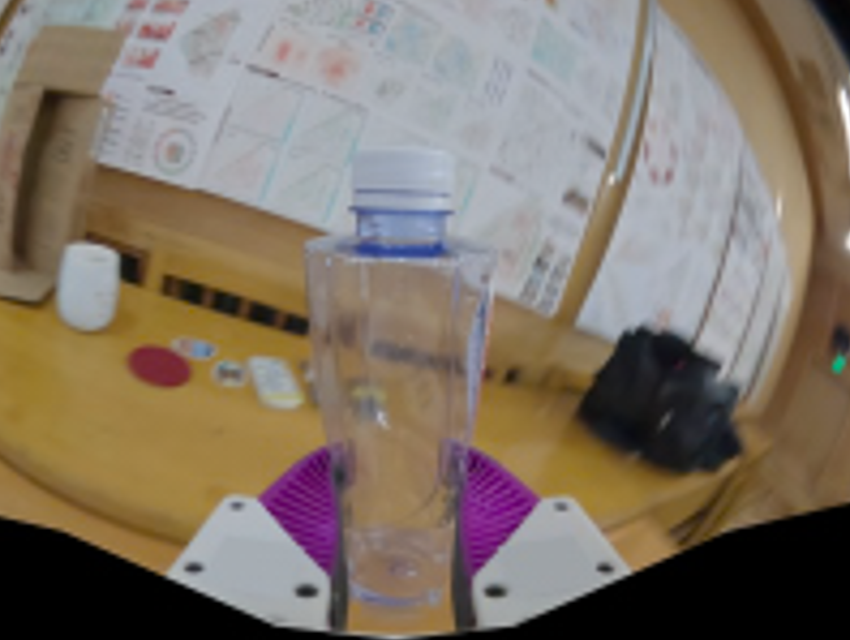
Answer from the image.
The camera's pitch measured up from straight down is 77 deg.
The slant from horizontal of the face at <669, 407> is 84 deg.
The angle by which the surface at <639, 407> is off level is 61 deg.
